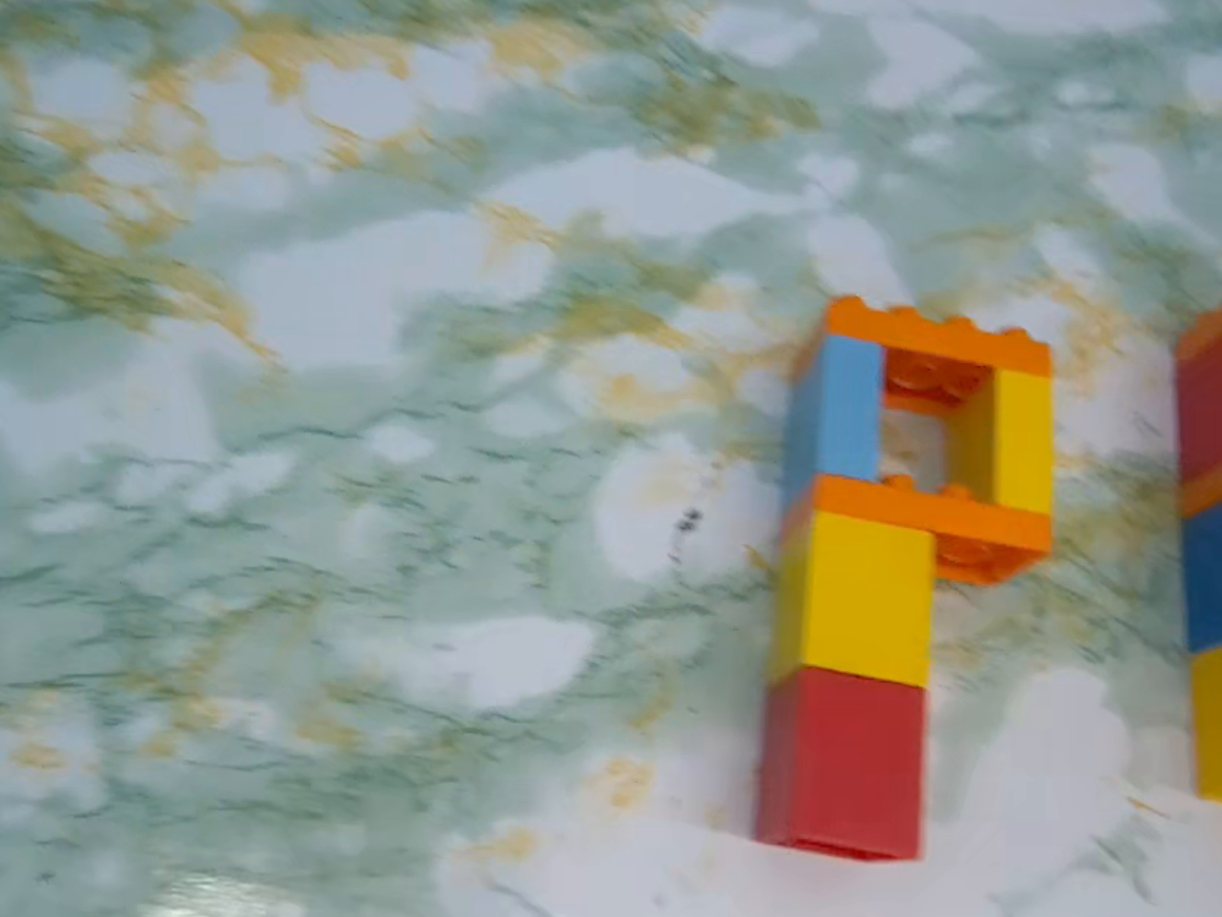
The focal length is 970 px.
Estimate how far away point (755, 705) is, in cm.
26.6
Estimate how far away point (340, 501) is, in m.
0.27
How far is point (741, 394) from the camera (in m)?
0.29
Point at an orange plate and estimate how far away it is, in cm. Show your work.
Location: (992, 537)
Endpoints: (801, 499), (1041, 559)
Apparent size = sqrt((1041 - 801)^2 + (559 - 499)^2) = 247 px
True size ≈ 6.6 cm
Depth = focal length * true size / apparent size = 970 * 6.6 / 247 = 25.9 cm
